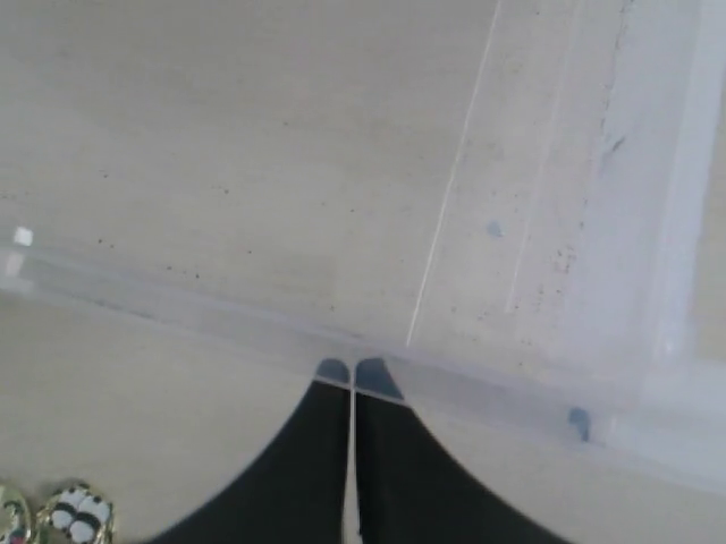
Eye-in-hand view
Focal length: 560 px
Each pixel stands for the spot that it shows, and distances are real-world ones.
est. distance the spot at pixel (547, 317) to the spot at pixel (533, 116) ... 2.7 inches
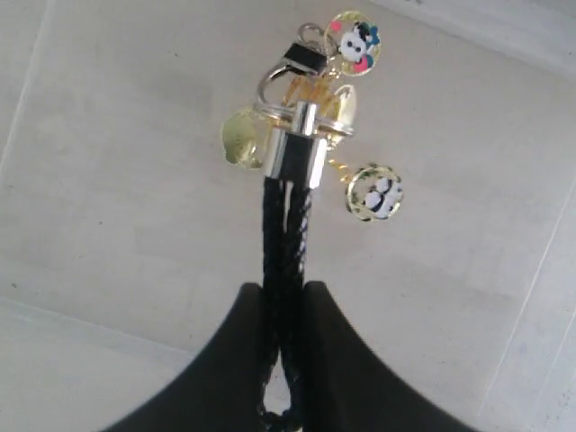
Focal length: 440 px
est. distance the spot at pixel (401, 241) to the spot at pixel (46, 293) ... 6.3 inches
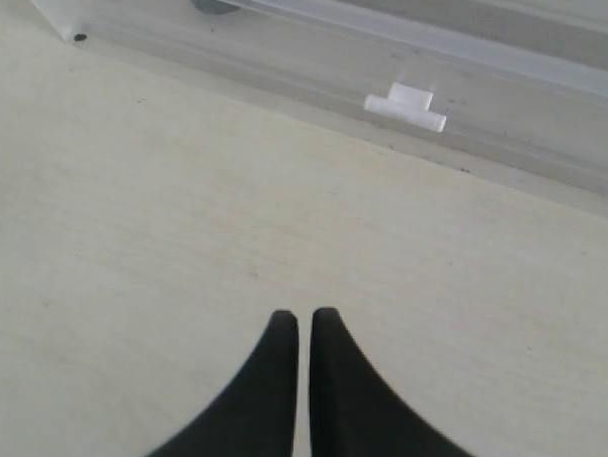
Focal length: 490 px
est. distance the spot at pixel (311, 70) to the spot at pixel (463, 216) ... 3.6 inches
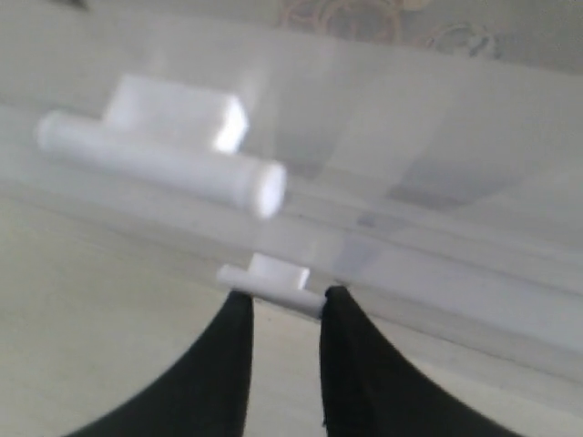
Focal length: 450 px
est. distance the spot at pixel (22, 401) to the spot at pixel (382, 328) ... 4.9 inches
